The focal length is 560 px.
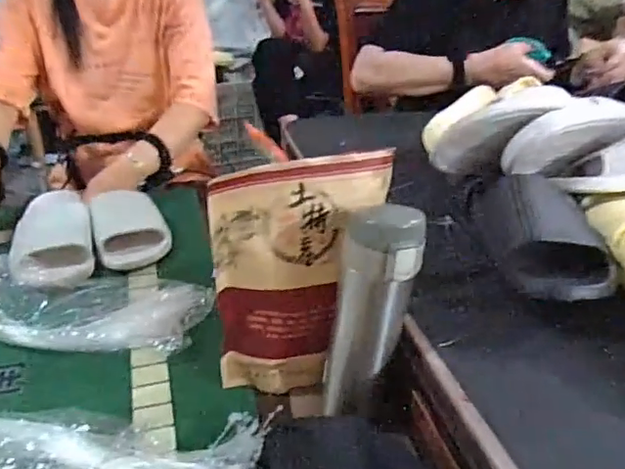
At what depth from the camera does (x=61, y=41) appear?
1029 millimetres

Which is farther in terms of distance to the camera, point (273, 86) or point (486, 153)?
point (273, 86)

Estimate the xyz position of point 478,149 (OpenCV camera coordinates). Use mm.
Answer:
(177, -90, 614)

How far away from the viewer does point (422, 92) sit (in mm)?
1064

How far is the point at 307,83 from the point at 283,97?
0.391ft

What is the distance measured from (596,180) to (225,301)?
0.411m

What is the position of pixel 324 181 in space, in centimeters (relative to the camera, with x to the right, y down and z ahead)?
(0.9, -4.6, 50.2)

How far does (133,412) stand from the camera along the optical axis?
54.5cm

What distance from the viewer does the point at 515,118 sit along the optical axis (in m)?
0.590

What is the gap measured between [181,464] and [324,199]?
26.5 cm

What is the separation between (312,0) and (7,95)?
1520 mm

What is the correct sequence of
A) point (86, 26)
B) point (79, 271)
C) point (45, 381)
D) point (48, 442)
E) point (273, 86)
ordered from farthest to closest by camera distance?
1. point (273, 86)
2. point (86, 26)
3. point (79, 271)
4. point (45, 381)
5. point (48, 442)

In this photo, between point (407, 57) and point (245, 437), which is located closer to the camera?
point (245, 437)

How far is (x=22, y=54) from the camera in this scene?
0.990m

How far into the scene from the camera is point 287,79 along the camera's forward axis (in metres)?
2.361

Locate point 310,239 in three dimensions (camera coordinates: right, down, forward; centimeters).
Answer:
(-0.3, 0.5, 51.1)

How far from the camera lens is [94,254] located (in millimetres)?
760

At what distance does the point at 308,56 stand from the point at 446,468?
6.980 feet

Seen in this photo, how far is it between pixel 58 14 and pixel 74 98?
15.0cm

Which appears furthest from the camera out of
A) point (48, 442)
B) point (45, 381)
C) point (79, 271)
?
point (79, 271)

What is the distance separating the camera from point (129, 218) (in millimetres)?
820

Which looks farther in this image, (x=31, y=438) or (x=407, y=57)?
(x=407, y=57)

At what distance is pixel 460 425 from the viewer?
1.438 ft
